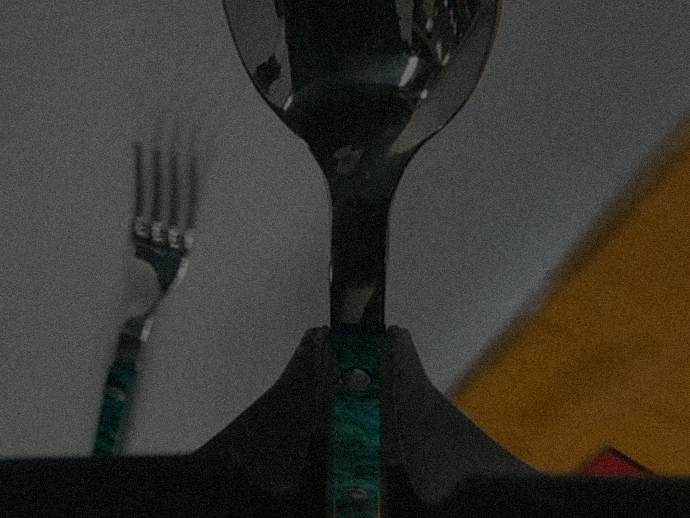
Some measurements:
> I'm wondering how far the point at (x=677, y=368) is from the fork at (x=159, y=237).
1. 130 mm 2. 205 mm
2.
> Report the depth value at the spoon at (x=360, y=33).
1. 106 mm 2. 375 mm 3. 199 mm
1.
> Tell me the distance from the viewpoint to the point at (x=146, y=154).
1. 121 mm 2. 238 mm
2.
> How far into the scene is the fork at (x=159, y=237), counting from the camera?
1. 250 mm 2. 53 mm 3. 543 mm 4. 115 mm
1.
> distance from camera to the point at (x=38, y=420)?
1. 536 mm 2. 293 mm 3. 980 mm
2.
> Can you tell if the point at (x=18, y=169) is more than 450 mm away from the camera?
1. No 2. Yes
1.
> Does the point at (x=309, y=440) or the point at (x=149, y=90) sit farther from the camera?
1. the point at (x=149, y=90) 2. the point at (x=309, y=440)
1.
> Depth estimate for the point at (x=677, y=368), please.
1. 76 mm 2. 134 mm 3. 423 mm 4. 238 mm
4.
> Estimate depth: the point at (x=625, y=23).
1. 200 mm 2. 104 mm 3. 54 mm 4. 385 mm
1.
